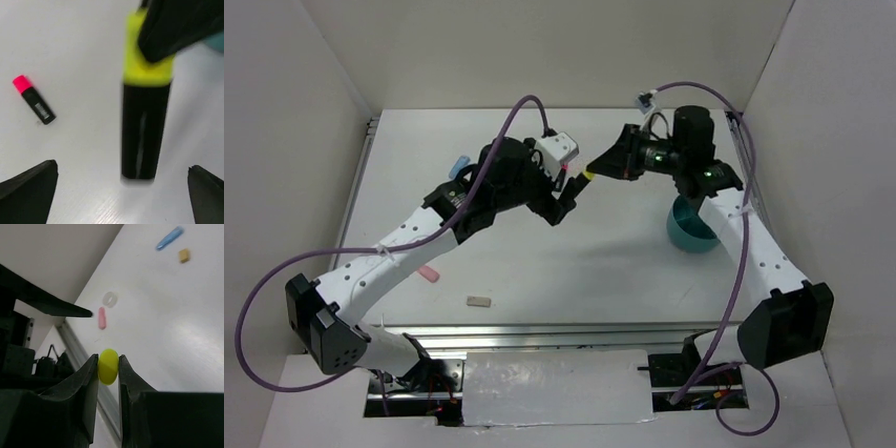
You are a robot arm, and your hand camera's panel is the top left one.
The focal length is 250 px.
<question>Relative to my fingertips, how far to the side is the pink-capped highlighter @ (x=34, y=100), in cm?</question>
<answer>16.8 centimeters to the left</answer>
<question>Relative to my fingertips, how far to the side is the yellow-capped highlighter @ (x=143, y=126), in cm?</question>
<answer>1.3 centimeters to the right</answer>
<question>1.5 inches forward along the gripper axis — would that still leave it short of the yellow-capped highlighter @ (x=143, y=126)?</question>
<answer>no</answer>
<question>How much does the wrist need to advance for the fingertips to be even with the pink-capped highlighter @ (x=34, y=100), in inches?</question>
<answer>9.9 inches</answer>
